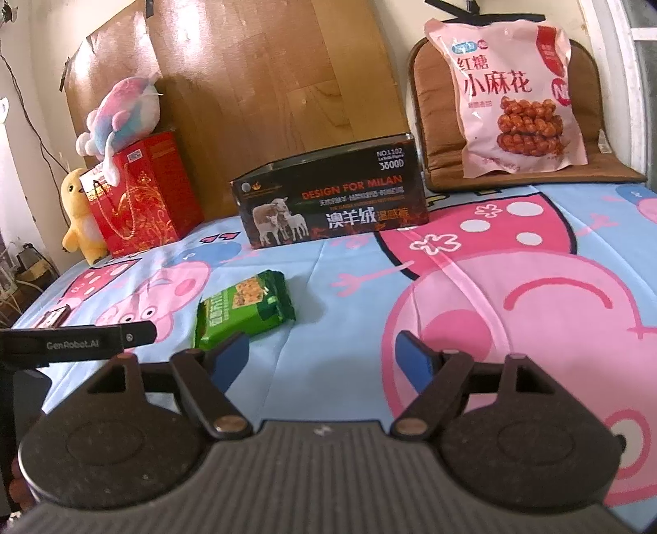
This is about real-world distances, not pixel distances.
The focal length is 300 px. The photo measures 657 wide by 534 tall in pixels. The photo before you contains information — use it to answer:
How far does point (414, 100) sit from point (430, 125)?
0.159 ft

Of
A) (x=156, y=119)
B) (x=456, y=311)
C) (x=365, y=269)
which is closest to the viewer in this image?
(x=456, y=311)

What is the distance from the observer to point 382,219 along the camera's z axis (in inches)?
11.96

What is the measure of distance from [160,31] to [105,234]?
0.443 metres

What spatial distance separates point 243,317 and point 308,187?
15.9cm

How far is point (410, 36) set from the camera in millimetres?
378

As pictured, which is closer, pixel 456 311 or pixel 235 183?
pixel 456 311

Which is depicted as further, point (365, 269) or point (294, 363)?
point (365, 269)

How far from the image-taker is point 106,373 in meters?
0.069

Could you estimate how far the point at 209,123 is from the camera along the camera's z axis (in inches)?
20.18

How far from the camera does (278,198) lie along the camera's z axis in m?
0.320

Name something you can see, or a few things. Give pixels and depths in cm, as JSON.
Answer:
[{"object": "wooden headboard", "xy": [263, 82], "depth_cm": 45.3}, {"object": "pink snack bag", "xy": [513, 95], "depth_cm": 29.8}, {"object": "brown cushion", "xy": [435, 123], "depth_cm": 43.1}, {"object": "black open-top box", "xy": [330, 199], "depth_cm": 30.6}]

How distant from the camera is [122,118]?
15.56 inches

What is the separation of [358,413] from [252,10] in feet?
1.886

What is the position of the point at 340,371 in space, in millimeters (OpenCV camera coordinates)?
(11, 60, 163)

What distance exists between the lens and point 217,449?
0.157ft

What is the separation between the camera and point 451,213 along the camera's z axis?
300mm

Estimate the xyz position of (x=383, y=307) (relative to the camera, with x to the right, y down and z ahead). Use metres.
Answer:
(0.042, 0.029, 0.201)
